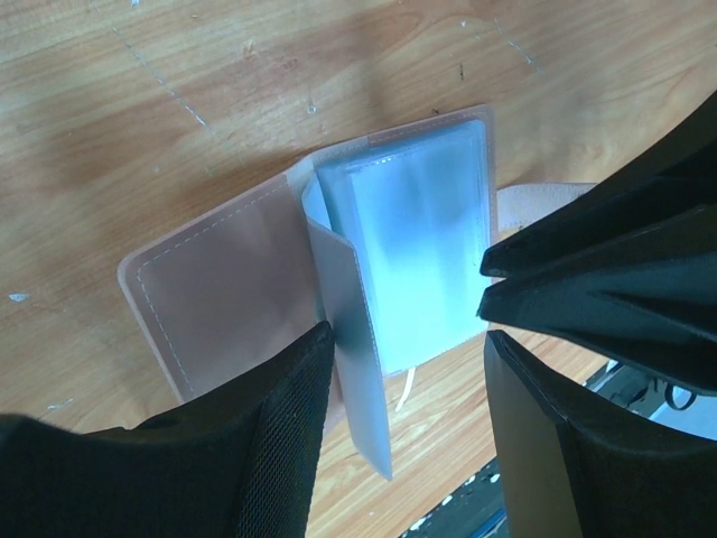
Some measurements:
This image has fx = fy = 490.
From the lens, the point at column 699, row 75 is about 26.4 cm away.
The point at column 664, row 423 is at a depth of 42.2 cm.
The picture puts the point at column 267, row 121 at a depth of 16.2 cm.
